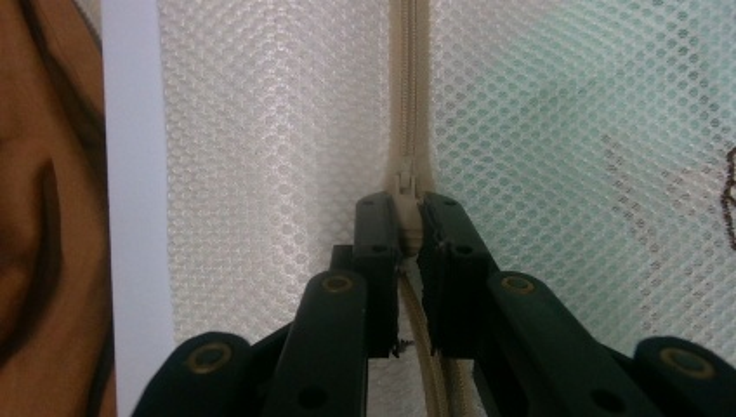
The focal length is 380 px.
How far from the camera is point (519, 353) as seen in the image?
0.056 meters

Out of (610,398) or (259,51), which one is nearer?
(610,398)

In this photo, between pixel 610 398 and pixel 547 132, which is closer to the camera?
pixel 610 398

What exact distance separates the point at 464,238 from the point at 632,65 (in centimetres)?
9.6

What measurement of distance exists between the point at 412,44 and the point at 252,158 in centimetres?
6.3

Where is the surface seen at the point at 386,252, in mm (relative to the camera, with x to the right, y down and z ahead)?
(4, 9, 75)

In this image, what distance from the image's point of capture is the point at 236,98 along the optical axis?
0.397 ft

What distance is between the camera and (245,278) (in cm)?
12.1

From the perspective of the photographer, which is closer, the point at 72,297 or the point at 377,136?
the point at 377,136

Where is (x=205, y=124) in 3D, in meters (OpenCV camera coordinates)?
(-0.051, -0.027, 0.120)

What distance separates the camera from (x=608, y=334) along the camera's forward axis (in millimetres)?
123

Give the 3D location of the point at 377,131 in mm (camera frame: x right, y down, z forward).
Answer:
(3, -22, 108)

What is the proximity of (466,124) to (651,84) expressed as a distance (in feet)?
0.203

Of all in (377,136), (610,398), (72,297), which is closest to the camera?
(610,398)

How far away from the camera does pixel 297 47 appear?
4.75 inches

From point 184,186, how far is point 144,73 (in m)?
0.039

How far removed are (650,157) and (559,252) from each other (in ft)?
0.139

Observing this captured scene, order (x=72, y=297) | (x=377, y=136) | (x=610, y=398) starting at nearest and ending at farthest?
1. (x=610, y=398)
2. (x=377, y=136)
3. (x=72, y=297)

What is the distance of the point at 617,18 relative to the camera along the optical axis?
122 mm

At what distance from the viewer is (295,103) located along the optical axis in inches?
4.77

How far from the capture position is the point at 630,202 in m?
0.121

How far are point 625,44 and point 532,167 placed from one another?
0.051 meters

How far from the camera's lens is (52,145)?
17.4 centimetres
